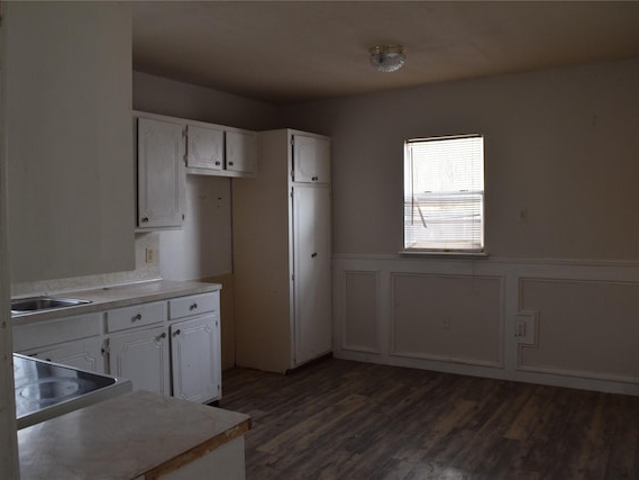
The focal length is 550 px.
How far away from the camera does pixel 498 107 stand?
4.49 m

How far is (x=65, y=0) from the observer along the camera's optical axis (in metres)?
1.05

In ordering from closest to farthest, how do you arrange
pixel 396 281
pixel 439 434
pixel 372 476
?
1. pixel 372 476
2. pixel 439 434
3. pixel 396 281

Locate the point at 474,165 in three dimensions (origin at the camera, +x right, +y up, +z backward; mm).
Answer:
(1295, 619, -4626)

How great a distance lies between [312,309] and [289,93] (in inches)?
77.2

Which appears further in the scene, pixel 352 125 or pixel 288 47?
pixel 352 125

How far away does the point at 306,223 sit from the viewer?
16.0 feet

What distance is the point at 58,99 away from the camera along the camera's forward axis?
3.42 ft

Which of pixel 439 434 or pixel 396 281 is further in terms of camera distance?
pixel 396 281

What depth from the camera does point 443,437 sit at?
339 cm

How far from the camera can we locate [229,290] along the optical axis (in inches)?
195

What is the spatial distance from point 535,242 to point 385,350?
1.63 m

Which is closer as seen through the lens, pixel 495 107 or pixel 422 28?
pixel 422 28

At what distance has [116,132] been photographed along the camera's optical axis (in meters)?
1.13

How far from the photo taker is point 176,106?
444 cm

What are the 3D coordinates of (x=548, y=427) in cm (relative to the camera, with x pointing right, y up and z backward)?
(145, -119, -350)

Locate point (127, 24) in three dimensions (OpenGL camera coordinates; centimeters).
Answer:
(-41, 45, -117)

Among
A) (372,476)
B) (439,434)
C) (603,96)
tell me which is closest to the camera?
(372,476)

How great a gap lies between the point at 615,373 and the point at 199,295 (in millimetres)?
3117

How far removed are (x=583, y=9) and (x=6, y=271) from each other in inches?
122

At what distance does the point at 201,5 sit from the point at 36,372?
192 cm

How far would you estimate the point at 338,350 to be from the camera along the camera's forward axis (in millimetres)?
5309

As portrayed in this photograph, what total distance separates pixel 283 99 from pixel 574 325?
3.19 m
